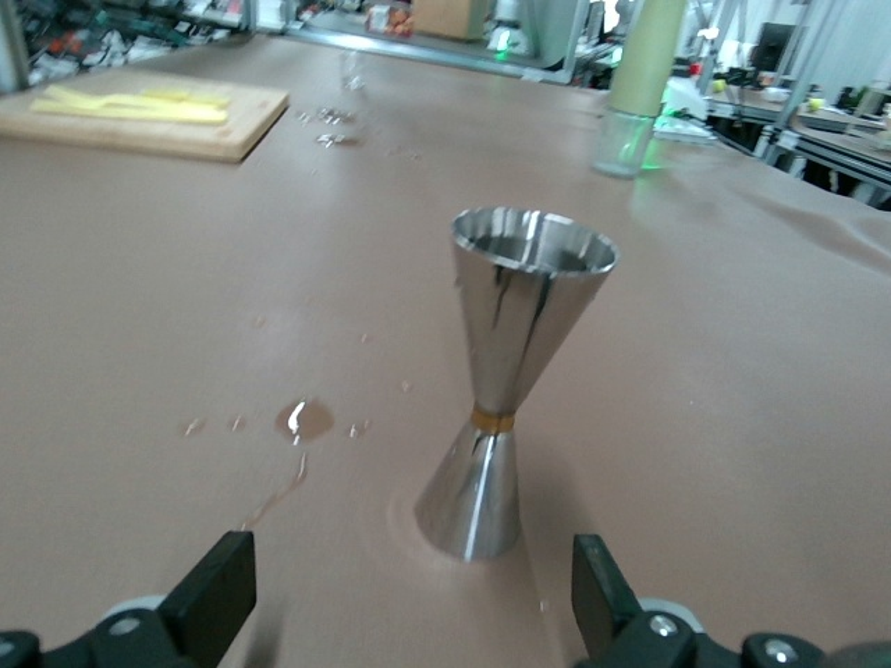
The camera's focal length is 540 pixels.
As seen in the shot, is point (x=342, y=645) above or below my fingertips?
below
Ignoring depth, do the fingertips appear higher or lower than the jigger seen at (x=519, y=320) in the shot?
lower
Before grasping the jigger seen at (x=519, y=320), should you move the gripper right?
yes
